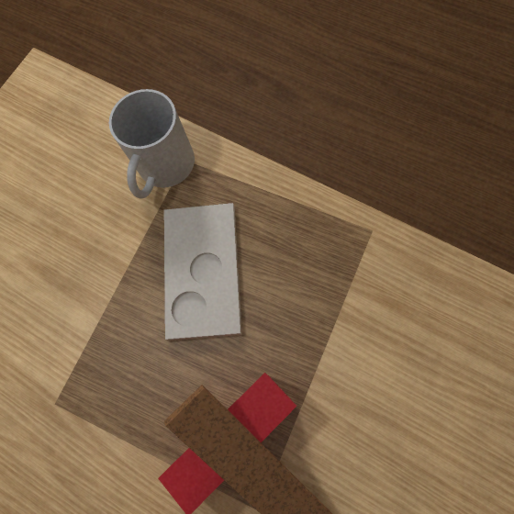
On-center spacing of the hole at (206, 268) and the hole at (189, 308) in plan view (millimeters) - 52 mm
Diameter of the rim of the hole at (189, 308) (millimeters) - 42 mm
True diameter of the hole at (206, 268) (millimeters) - 39 mm
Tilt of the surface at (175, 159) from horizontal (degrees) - 90 degrees
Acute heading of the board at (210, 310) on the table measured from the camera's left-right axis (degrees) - 86 degrees
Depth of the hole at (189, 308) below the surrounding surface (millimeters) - 6 mm
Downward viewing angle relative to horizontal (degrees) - 72 degrees
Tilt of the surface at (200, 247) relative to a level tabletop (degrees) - 0 degrees
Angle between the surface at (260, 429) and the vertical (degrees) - 90 degrees
